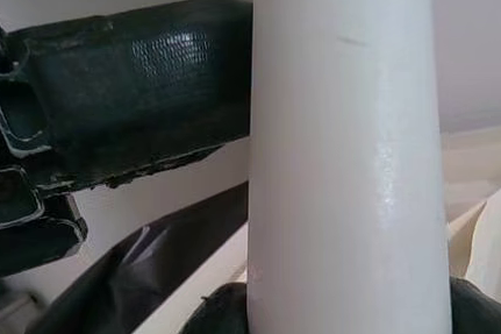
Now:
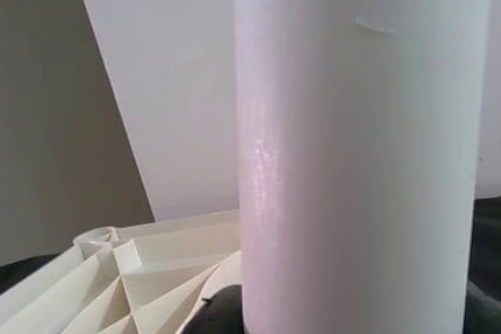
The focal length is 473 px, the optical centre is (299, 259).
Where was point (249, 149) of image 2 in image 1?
moved
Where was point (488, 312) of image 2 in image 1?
on the gripper
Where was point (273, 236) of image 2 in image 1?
moved
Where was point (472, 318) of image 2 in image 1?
on the gripper
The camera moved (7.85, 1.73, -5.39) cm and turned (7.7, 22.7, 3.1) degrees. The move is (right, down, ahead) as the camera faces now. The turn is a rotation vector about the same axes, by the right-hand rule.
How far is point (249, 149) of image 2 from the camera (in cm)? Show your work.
Match in image 1: it moved, so can't triangulate
Depth by eye ≈ 6.4 cm
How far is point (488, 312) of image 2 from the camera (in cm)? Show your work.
Match in image 1: it moves with the camera, so can't triangulate
Depth by eye ≈ 7.1 cm
